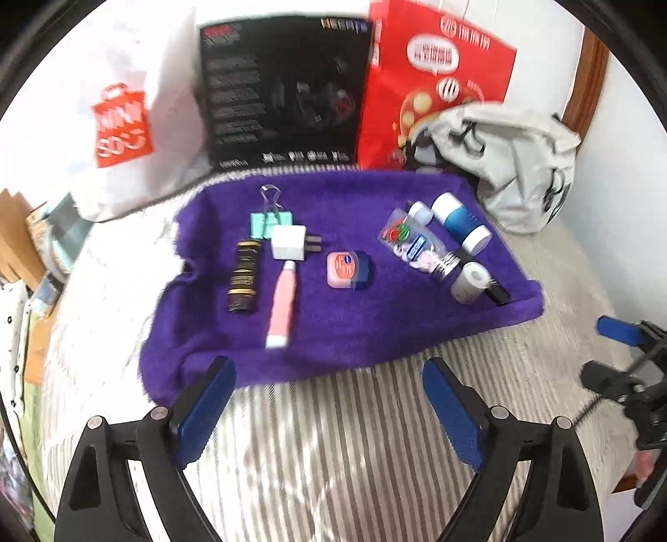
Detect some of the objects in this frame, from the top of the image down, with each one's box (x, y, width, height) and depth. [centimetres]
- white plastic bag: [428, 103, 153, 130]; 22.5 cm
- purple towel: [140, 171, 403, 234]; 21.8 cm
- teal binder clip: [250, 184, 43, 56]; 24.7 cm
- blue white bottle: [431, 193, 61, 63]; 24.1 cm
- clear plastic bottle: [379, 209, 80, 74]; 23.1 cm
- white power adapter: [271, 224, 51, 37]; 22.1 cm
- pink tube: [265, 261, 32, 88]; 18.6 cm
- white tape roll: [451, 262, 40, 42]; 20.8 cm

